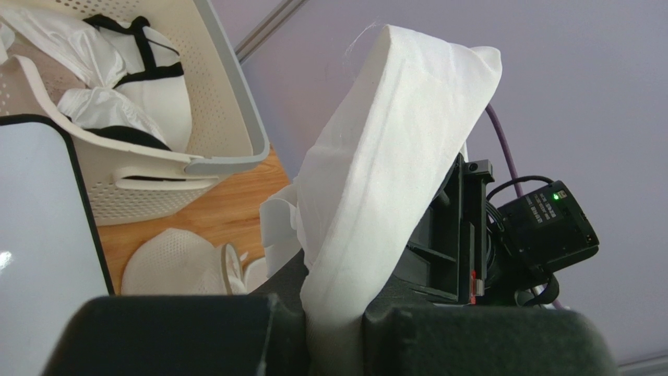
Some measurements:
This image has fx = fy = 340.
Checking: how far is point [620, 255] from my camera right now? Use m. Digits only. 0.595
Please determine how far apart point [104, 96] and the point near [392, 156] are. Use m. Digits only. 0.533
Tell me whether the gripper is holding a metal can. No, the gripper is holding a piece of white fabric.
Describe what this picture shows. A dark gripper holds up a white cloth near a pale plastic basket with white and black fabric items inside, with a wood-look surface, a white panel with a black edge and a black device with a green light also in view.
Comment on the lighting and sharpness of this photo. Soft, even indoor light; mostly clear, with a slightly blurry foreground.
